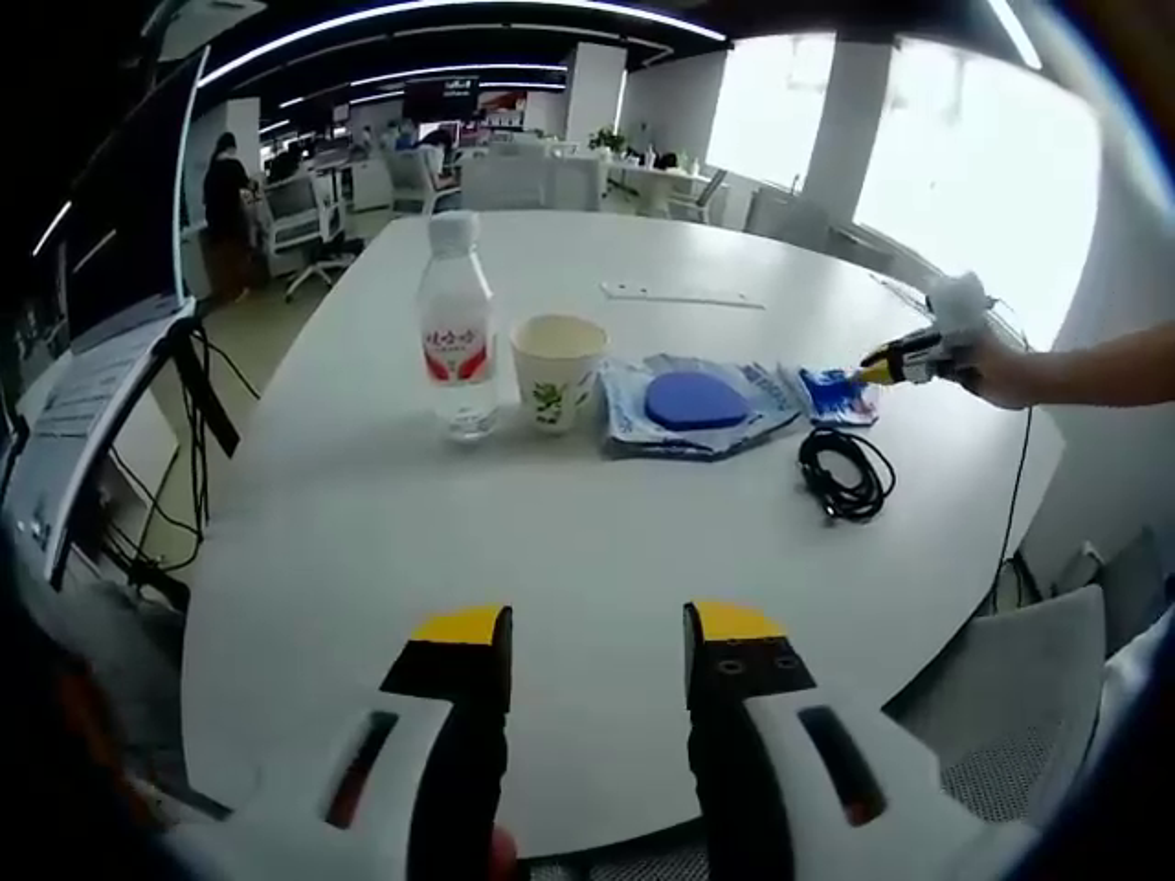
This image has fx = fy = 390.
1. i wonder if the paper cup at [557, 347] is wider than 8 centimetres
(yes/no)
no
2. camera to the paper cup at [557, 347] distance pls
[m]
0.316
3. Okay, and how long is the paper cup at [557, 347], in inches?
3.8
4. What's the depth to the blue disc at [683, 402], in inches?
14.1
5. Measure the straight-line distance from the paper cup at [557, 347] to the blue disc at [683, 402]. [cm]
12.9
